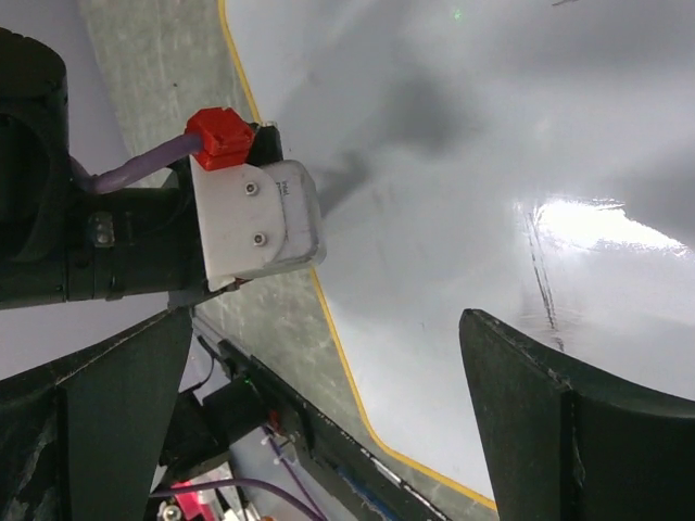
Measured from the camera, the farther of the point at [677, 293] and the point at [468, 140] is the point at [468, 140].
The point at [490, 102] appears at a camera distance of 18.3 centimeters.
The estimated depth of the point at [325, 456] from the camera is 48.5 centimeters.
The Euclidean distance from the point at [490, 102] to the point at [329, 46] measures 10.1 centimeters.
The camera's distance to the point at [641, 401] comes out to 7.2 centimeters.
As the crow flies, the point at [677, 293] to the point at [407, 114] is 13.0 centimeters.
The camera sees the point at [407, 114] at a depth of 21.9 centimeters.
